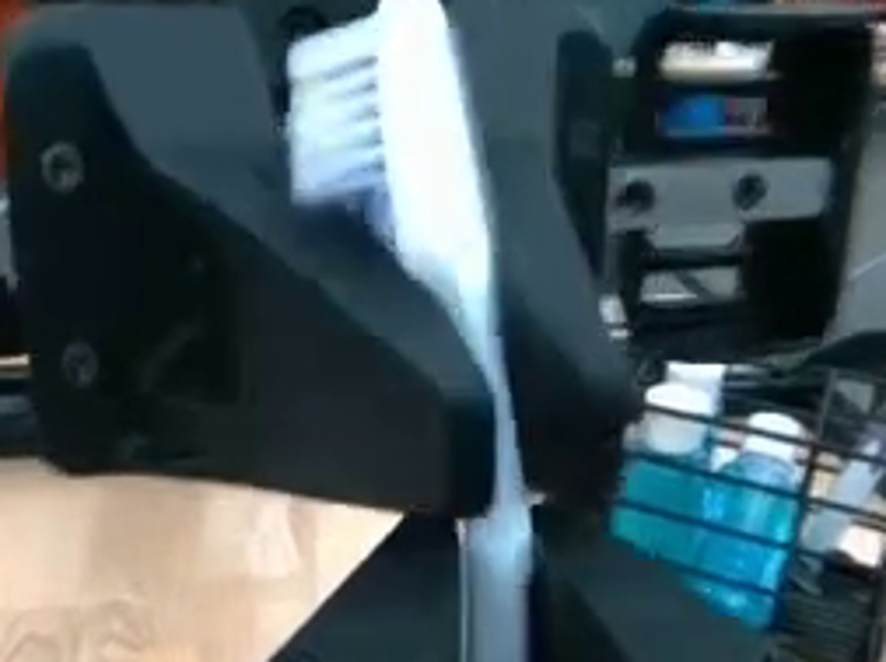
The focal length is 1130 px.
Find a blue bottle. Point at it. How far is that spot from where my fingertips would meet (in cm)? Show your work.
Where the fingertips would meet: at (489, 546), depth ~ 10.9 cm
Blue bottle: at (751, 495), depth ~ 43.7 cm
Forward = object depth - fingertip depth = 43.7 - 10.9 = 32.8 cm
Right of the fingertips ~ 13.4 cm
Down from the fingertips ~ 3.6 cm
Total distance = sqrt(forward**2 + right**2 + down**2) = sqrt(32.8**2 + 13.4**2 + 3.6**2) = 35.6 cm
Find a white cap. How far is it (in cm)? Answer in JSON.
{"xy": [674, 432], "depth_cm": 44.2}
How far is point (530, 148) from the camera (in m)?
0.13
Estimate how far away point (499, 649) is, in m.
0.09
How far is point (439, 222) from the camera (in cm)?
10.8
